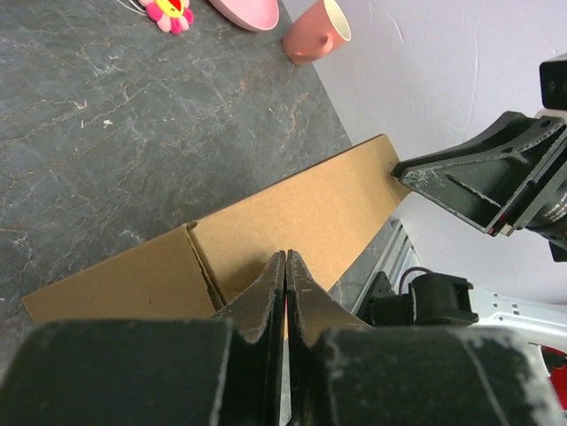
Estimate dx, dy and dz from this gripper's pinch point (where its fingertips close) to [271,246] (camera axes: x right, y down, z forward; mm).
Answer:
(-6, -4, 6)

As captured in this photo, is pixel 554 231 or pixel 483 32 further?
pixel 483 32

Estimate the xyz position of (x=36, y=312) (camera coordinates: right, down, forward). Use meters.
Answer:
(-0.158, 0.062, 0.216)

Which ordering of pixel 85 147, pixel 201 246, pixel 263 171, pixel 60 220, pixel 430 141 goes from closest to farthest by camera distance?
1. pixel 201 246
2. pixel 60 220
3. pixel 85 147
4. pixel 263 171
5. pixel 430 141

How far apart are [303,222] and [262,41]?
49.4 centimetres

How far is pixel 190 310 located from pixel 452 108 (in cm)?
67.2

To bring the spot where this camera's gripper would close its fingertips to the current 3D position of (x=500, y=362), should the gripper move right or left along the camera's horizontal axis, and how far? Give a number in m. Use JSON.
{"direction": "right", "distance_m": 0.022}

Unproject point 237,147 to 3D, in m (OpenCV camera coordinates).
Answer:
(-0.064, -0.084, 0.442)

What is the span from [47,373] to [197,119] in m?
0.400

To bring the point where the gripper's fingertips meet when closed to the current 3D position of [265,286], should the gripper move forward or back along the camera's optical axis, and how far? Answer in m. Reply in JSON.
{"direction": "back", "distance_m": 0.045}

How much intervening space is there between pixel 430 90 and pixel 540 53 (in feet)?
0.578

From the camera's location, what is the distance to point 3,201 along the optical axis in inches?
9.22

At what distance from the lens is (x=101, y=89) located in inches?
12.49

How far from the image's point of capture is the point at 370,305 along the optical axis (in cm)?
55.0

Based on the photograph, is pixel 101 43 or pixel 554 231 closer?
pixel 554 231

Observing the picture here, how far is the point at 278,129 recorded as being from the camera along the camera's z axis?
52.9 centimetres

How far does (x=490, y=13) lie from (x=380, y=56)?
0.190 m

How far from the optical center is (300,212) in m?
0.180

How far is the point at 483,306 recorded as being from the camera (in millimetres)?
470

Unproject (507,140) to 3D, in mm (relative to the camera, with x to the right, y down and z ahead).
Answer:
(187, -63, 294)

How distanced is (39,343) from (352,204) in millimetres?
206

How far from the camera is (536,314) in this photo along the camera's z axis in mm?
475

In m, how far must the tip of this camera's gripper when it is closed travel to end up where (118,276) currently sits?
0.076

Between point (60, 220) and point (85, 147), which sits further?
point (85, 147)

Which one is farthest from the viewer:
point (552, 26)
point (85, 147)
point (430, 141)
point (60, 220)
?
point (430, 141)

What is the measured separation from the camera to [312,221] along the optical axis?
186 millimetres

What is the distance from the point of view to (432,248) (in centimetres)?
80.9
